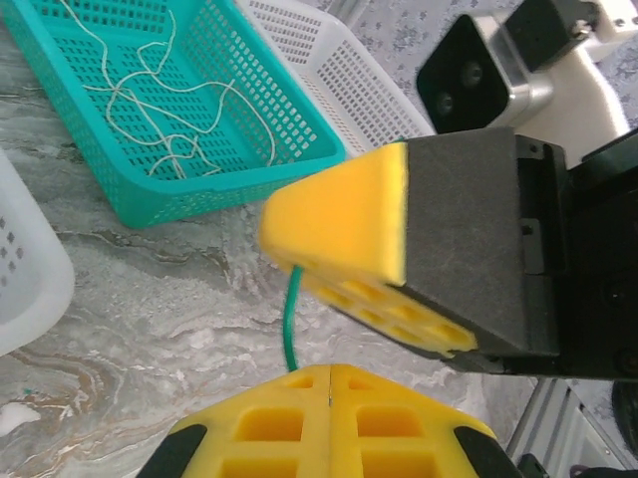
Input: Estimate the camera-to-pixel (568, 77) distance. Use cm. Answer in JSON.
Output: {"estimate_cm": 13.0}
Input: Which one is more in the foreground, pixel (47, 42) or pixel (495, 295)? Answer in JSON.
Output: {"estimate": "pixel (495, 295)"}
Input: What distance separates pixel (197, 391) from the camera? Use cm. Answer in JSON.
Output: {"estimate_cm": 31.1}
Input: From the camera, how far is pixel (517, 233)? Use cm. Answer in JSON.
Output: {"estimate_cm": 9.4}
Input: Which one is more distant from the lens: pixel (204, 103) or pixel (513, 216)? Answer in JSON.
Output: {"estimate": "pixel (204, 103)"}
